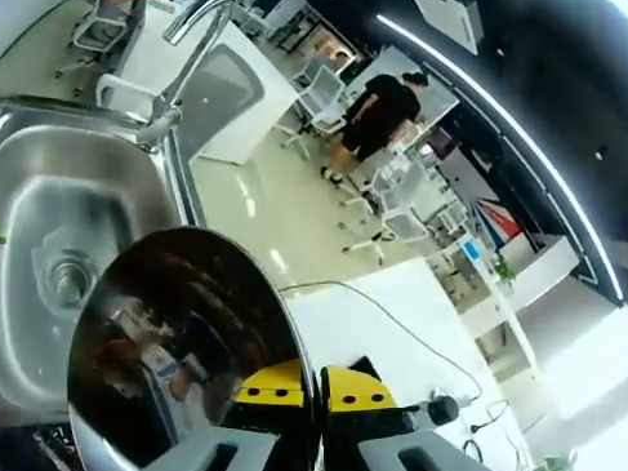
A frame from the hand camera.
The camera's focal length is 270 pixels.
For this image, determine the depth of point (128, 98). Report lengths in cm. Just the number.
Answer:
102.7
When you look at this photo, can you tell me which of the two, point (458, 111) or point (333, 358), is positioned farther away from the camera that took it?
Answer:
point (458, 111)
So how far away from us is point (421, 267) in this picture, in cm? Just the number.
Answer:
116.8
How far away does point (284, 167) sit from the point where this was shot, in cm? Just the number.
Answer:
266.3
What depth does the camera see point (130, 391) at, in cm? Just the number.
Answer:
14.5
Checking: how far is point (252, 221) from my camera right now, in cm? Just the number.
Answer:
184.9
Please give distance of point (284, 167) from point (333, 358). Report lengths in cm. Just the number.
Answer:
239.0
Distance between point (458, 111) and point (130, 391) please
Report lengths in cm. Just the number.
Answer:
526.0
